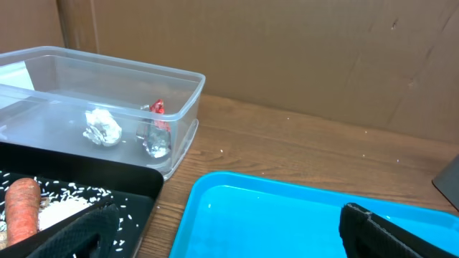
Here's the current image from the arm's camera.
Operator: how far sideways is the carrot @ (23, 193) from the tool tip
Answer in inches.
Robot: Taken left-right from the claw, the carrot @ (23, 193) is located 9in to the left.
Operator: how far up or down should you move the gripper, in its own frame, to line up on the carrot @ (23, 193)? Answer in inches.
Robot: The up/down offset of the carrot @ (23, 193) from the tool axis, in gripper coordinates, is 4in down.
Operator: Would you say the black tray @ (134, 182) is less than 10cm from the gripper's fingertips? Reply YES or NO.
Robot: NO.
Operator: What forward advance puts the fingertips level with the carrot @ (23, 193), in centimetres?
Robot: Counting only the direction the gripper points, the carrot @ (23, 193) is ahead of the jaw tips by 12cm.
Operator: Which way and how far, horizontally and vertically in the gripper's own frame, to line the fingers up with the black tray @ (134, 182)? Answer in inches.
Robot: The alignment correction needed for the black tray @ (134, 182) in the tool frame is 5in to the left and 5in down.
